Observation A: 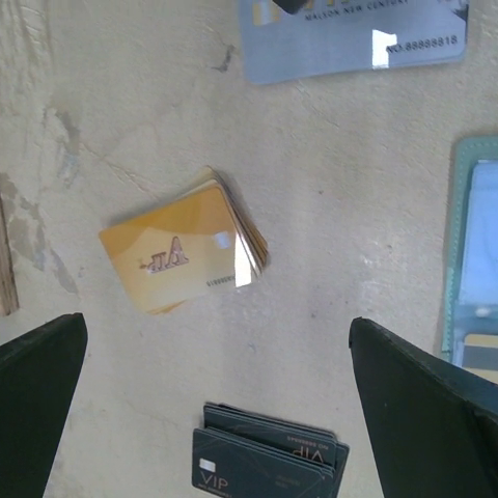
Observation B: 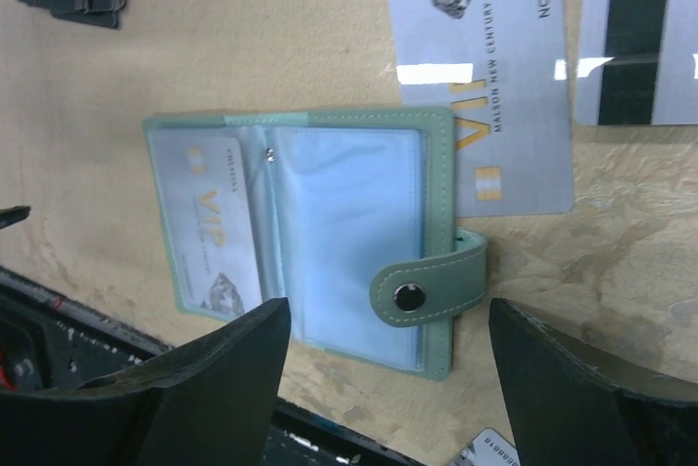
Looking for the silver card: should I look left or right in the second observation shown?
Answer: left
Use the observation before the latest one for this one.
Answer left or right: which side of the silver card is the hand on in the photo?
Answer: left
